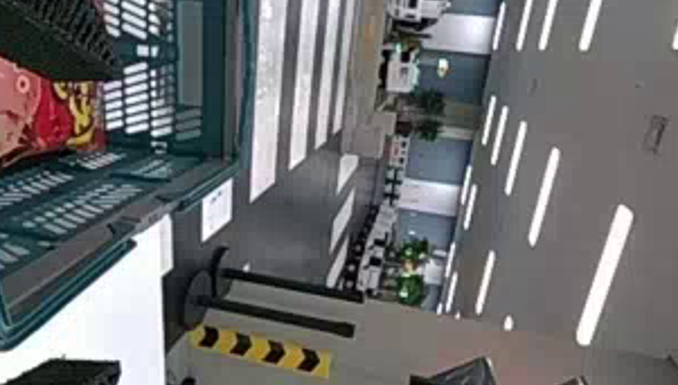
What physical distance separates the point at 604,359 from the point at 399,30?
8140 millimetres

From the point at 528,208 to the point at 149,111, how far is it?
23.470ft

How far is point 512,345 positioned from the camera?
2886mm

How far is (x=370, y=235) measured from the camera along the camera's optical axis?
11.188 m

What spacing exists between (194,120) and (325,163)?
210.56 inches

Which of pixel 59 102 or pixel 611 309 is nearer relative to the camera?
pixel 59 102

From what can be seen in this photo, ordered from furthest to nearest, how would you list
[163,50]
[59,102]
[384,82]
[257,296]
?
[384,82] > [257,296] > [163,50] > [59,102]

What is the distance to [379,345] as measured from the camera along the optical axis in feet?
8.926

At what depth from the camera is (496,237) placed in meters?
8.817

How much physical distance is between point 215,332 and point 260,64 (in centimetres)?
165.8

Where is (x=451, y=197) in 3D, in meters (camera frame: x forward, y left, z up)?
(14.730, -3.287, -0.150)

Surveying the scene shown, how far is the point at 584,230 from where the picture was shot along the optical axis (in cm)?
475.1

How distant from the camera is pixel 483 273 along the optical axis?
9331 millimetres

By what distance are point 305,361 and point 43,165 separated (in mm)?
2313

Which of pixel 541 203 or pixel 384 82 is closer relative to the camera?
pixel 541 203

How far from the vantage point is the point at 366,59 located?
22.883 feet

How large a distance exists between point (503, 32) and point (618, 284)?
10.285 meters

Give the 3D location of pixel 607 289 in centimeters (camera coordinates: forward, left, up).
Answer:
(396.5, -210.7, -77.1)

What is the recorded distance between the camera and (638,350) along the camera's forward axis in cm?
333.1

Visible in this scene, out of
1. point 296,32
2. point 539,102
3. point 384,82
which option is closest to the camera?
point 296,32

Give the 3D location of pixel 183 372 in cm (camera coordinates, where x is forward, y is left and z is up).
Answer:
(259.3, 86.1, -99.9)

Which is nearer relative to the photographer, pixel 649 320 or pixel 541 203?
pixel 649 320

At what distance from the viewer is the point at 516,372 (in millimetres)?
2623
